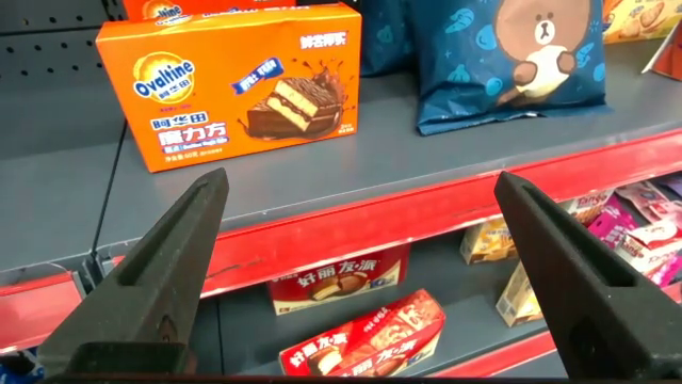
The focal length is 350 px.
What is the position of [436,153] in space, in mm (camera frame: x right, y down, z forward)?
(82, -33, 301)

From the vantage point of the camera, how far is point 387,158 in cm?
29.5

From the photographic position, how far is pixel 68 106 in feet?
1.18

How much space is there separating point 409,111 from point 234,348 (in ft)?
1.54

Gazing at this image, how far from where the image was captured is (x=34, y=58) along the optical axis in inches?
14.55

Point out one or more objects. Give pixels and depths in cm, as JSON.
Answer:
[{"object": "orange box", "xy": [230, 86], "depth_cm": 25.5}, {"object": "bear-print bag", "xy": [512, 59], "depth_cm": 29.7}]

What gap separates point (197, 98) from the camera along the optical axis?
0.820ft

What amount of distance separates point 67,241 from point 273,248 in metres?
0.13

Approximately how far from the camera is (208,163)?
28.3 cm

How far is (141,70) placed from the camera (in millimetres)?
224

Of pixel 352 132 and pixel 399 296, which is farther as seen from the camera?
pixel 399 296

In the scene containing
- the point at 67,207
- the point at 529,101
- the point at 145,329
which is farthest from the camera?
the point at 529,101

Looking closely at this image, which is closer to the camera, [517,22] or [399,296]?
[517,22]

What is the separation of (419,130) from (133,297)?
11.66 inches

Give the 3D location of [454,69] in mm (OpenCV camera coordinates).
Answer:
(99, -106, 304)

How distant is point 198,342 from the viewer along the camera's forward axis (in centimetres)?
57.3

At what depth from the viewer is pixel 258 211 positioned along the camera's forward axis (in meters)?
0.24

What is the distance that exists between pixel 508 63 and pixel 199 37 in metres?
0.25
